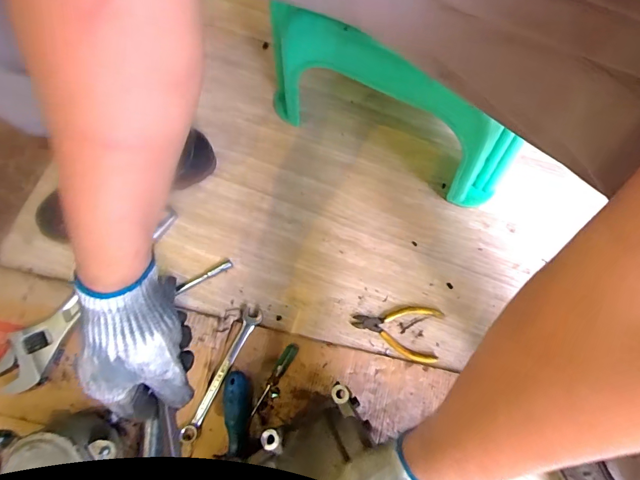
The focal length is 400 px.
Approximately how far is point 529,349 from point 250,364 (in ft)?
1.251

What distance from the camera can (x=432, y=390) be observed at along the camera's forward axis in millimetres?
484

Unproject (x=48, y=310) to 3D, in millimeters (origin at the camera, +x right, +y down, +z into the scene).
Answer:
(-345, 91, 538)

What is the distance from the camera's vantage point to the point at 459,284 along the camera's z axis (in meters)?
0.525

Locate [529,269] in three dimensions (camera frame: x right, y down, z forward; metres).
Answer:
(0.288, 0.040, 0.521)

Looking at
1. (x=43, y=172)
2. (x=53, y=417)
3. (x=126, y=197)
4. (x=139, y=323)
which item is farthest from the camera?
(x=43, y=172)

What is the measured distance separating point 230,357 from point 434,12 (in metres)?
0.437

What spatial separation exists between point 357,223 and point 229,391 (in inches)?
10.58

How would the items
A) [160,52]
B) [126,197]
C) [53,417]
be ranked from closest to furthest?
[160,52] → [126,197] → [53,417]

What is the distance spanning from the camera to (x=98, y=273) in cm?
28.8

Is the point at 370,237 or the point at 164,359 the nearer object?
the point at 164,359

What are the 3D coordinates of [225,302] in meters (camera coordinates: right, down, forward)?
(-0.125, 0.084, 0.542)

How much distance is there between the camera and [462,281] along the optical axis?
0.526 m

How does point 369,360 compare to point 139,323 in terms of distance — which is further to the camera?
point 369,360

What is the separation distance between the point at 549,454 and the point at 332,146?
490mm

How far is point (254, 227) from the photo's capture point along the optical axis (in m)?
0.566

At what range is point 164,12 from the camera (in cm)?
23.9

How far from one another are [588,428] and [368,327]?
348 millimetres

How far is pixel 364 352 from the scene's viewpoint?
1.663 ft

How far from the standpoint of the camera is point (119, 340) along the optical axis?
0.979ft

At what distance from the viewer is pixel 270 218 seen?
0.571 meters

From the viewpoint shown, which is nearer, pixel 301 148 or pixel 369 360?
pixel 369 360

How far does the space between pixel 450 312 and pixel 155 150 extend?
405 millimetres
